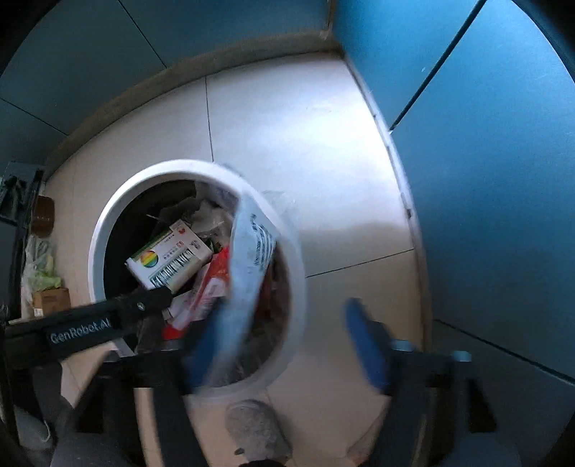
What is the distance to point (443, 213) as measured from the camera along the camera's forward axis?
0.859 feet

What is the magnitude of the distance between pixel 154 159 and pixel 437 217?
1.872 feet

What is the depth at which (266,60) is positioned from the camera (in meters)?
0.41

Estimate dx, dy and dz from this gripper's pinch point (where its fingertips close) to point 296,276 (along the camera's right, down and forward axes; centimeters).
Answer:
(0.6, -1.0, 3.9)

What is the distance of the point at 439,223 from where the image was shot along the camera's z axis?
10.92 inches

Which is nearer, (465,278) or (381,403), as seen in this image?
(465,278)

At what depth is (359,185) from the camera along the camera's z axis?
0.39 meters

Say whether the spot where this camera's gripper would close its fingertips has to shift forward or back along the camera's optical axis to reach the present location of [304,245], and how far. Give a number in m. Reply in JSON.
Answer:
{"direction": "forward", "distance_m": 0.261}

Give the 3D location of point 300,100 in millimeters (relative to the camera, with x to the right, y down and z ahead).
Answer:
(29, -301, 401)

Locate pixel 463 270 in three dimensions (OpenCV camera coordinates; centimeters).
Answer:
(24.6, 4.1, 23.2)

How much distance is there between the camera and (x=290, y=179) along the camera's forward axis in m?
0.40

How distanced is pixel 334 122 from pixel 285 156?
13.0cm

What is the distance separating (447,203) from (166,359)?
341mm

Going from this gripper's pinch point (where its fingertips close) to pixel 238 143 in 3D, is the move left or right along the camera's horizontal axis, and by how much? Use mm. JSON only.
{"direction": "left", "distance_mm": 99}

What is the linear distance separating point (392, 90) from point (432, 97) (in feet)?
0.37

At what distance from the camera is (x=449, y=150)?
20.7 cm

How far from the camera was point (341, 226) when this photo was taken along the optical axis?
38.7cm

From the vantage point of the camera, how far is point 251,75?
0.41m

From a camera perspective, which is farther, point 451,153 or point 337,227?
point 337,227

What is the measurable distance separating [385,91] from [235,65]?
0.39m

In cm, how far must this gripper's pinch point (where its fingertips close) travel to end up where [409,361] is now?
8.1

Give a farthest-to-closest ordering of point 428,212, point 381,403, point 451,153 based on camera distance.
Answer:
point 381,403 → point 428,212 → point 451,153

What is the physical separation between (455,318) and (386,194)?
259mm

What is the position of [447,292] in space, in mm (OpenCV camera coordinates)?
(259, 82, 279)

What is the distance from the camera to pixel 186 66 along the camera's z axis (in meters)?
0.38

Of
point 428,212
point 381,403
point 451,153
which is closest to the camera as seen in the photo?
point 451,153
